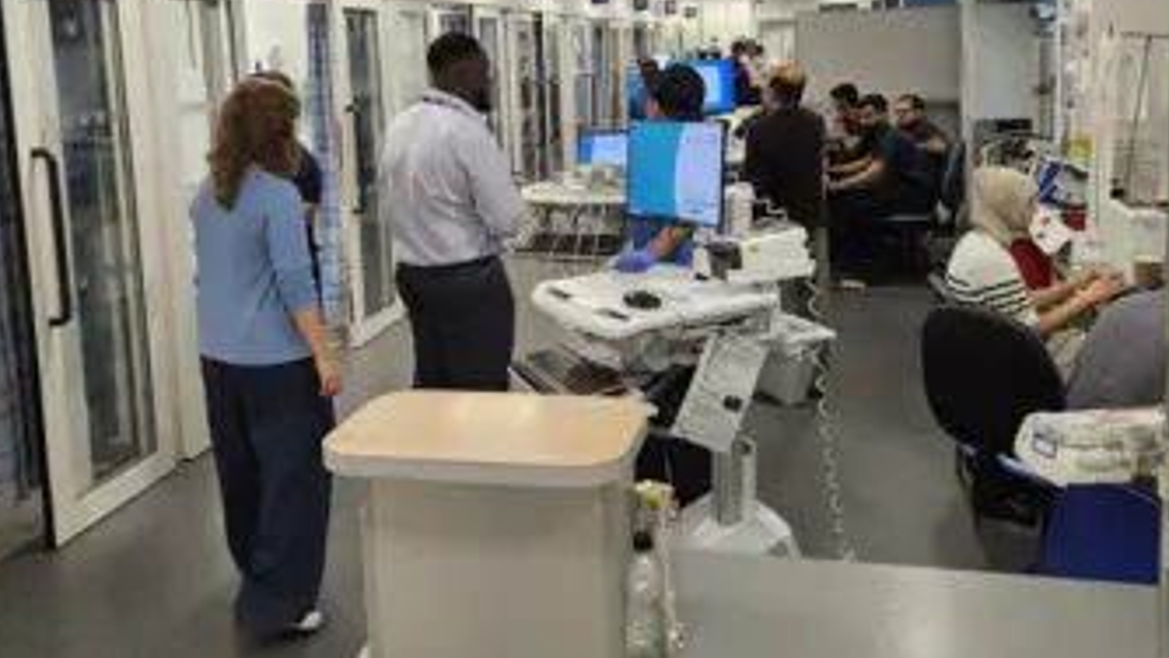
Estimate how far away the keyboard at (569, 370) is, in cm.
325.2
